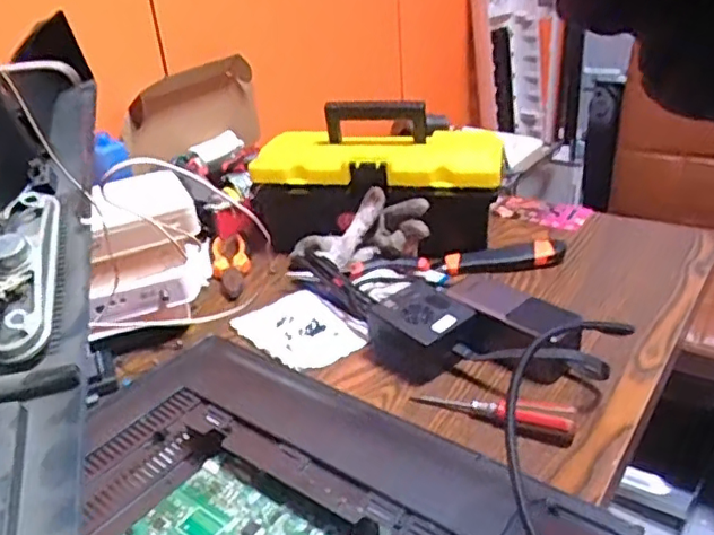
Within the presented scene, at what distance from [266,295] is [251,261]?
54 mm

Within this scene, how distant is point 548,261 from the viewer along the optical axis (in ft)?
2.526

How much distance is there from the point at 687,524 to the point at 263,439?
3.422 ft

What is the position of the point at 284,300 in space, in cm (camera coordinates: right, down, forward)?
(-8.1, 3.7, 75.2)

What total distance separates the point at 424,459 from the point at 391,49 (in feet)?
4.459

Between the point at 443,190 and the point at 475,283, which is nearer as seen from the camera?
the point at 475,283

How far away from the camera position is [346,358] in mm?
656

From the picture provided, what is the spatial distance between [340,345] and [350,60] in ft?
4.274

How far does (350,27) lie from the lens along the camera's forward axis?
171.0cm

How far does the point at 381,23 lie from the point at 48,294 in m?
1.368

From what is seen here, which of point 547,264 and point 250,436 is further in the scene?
point 547,264

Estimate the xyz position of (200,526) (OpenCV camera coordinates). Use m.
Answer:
(-0.102, 0.169, 0.439)

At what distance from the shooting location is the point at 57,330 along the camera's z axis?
393mm

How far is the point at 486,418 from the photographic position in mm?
567

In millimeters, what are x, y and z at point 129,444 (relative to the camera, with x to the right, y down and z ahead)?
(-176, 136, 520)

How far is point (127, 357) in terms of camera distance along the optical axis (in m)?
0.682

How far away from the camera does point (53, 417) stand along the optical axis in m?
0.355

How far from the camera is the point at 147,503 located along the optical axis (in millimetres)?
466

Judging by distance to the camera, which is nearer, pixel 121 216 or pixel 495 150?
pixel 121 216

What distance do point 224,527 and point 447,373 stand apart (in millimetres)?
269

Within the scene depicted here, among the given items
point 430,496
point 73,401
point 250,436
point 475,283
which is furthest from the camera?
point 475,283

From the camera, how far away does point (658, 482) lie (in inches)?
49.17

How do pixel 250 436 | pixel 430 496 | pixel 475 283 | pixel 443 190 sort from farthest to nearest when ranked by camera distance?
1. pixel 443 190
2. pixel 475 283
3. pixel 250 436
4. pixel 430 496
